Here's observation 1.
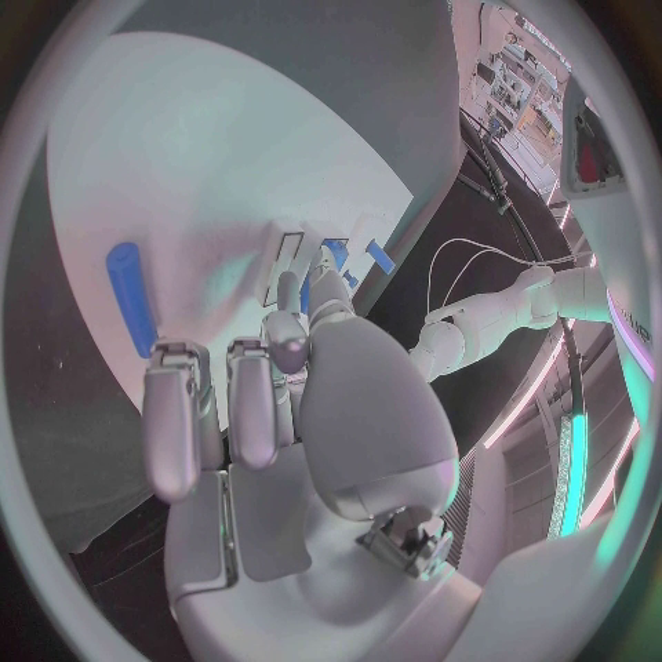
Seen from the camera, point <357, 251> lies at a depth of 24.2 cm.
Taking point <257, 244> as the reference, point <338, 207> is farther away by 3.8 cm.
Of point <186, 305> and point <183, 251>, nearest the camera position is point <183, 251>.
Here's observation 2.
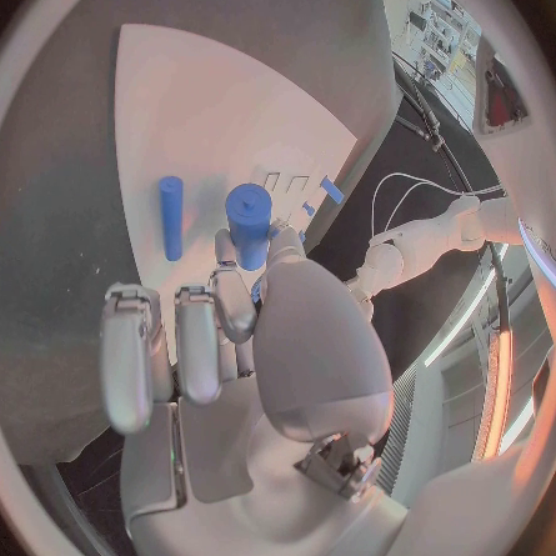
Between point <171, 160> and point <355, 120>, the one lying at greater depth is point <355, 120>.
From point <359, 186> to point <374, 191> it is 6.9 cm.
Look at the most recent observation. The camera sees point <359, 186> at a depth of 66.2 cm.
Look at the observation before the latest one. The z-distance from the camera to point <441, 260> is 60.0 cm.
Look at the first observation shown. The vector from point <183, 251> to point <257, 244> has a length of 4.8 cm.
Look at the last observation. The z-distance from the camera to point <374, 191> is 63.6 cm.
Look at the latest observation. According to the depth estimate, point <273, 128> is 12.0 cm from the camera.
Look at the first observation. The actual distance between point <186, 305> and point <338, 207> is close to 13.2 cm.
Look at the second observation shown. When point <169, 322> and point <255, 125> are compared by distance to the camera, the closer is point <255, 125>.
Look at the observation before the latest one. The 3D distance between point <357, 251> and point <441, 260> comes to 54.9 cm.
